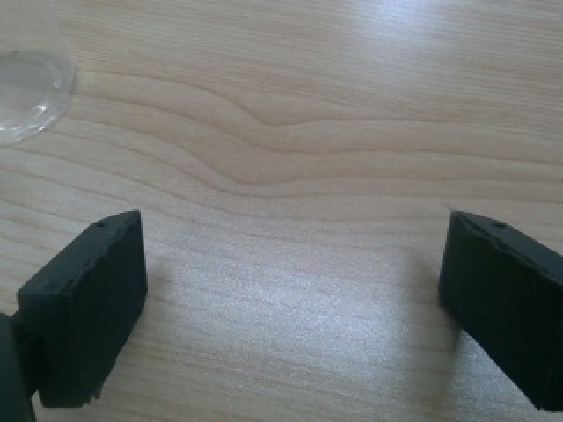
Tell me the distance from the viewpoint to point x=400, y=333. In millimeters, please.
Roughly 103 mm from the viewpoint.

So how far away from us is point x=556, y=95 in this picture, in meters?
Approximately 0.144 m.

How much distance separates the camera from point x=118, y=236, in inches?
Approximately 3.0 in.

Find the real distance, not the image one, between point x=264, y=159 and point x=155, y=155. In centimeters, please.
Best guess: 3.6 cm.

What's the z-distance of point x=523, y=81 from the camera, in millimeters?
That's 147 mm.

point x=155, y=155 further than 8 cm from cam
Yes.

